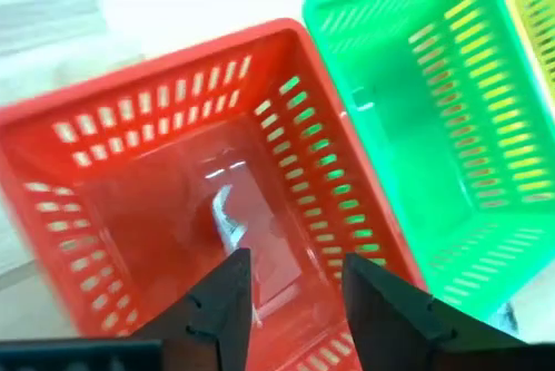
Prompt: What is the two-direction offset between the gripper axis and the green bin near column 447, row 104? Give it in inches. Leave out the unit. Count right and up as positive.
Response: [3.8, 1.5]

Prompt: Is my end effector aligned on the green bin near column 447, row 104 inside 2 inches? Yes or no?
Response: No

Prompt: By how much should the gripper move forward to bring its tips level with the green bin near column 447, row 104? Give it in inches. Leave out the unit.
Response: 5.0

